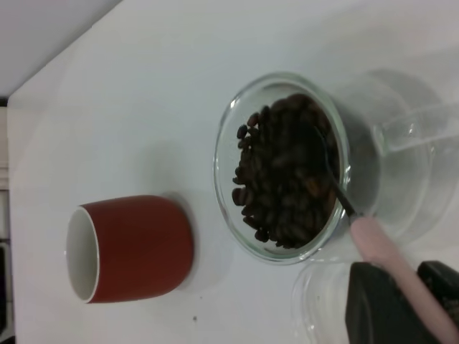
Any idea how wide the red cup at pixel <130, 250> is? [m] approx. 0.111 meters
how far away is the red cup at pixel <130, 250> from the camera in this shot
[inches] approx. 13.5 inches
